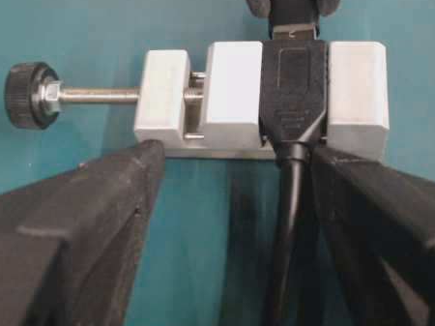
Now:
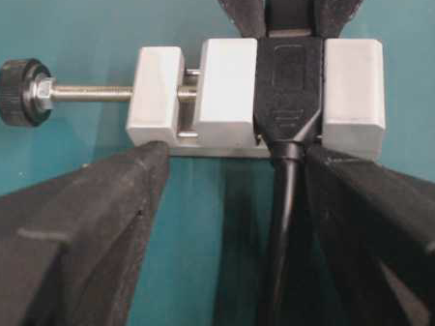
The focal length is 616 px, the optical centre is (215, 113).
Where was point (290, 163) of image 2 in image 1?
[295, 163]
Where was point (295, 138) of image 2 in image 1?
[300, 139]
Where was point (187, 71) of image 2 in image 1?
[192, 73]
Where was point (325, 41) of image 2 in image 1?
[329, 44]
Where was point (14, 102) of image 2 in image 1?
[23, 104]
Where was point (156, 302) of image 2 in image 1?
[163, 301]
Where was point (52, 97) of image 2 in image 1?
[60, 99]
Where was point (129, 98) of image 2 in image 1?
[136, 100]
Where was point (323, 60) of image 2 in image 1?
[327, 62]
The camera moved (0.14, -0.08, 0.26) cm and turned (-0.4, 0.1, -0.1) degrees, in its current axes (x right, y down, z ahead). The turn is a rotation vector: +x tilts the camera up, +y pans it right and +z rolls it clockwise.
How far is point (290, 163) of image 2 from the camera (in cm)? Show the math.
Match in image 1: (295, 163)
Lens distortion: small
With the camera's turn undone = (295, 163) rotated by (0.4, -0.1, 0.1) degrees = (294, 159)
Disparity in x = 294 - 290 = 4 px, too small to triangulate
Estimated depth ≈ 15.2 cm
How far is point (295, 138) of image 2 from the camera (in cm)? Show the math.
Match in image 1: (300, 139)
Lens distortion: small
With the camera's turn undone = (300, 139) rotated by (0.4, -0.1, 0.1) degrees = (299, 135)
Disparity in x = 299 - 295 = 4 px, too small to triangulate
Estimated depth ≈ 14.9 cm
